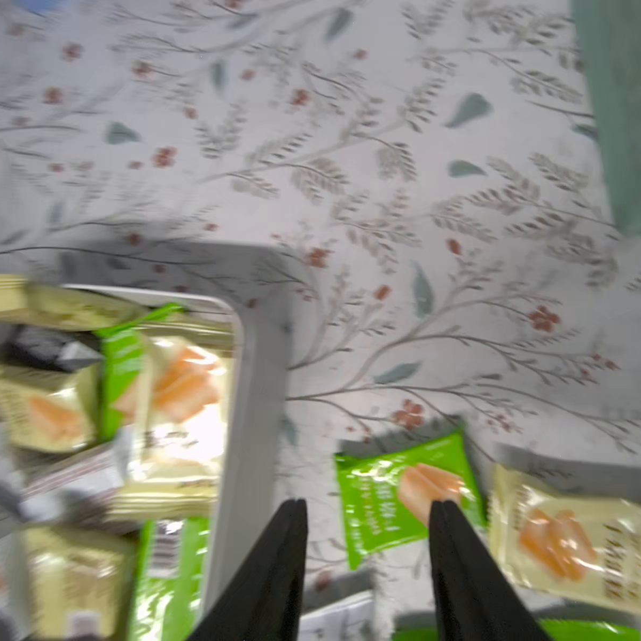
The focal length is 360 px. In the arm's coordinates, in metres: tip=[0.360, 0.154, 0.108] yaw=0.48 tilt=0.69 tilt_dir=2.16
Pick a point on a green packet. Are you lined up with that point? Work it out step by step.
Green packet: pixel (396, 499)
Where the gripper would land, going straight down: (389, 460)
Gap right in the picture ~ 0.004 m
Gap up in the picture ~ -0.018 m
Picture right, in the arm's axes = (cos(yaw), sin(yaw)) = (cos(0.48), sin(0.48)) = (0.887, 0.462)
Picture up, in the arm's axes = (-sin(yaw), cos(yaw)) = (-0.462, 0.887)
Move = gap right * picture right + gap up * picture up = 0.004 * (0.887, 0.462) + (-0.018) * (-0.462, 0.887) = (0.012, -0.014) m
New position = tip + move = (0.360, 0.154) + (0.012, -0.014) = (0.372, 0.140) m
Distance to move = sqrt(0.012**2 + (-0.014)**2) = 0.018 m
Lined up (within 0.02 m)? 0.018 < 0.02, so yes
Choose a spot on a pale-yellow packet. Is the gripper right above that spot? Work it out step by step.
Pale-yellow packet: pixel (585, 537)
Where the gripper would land, going straight down: (389, 460)
Gap right in the picture ~ 0.093 m
Gap up in the picture ~ -0.029 m
Picture right, in the arm's axes = (cos(yaw), sin(yaw)) = (cos(0.48), sin(0.48)) = (0.887, 0.462)
Picture up, in the arm's axes = (-sin(yaw), cos(yaw)) = (-0.462, 0.887)
Move = gap right * picture right + gap up * picture up = 0.093 * (0.887, 0.462) + (-0.029) * (-0.462, 0.887) = (0.096, 0.017) m
New position = tip + move = (0.360, 0.154) + (0.096, 0.017) = (0.456, 0.171) m
Distance to move = sqrt(0.096**2 + 0.017**2) = 0.097 m
Lined up (within 0.02 m)? 0.097 >= 0.02, so no
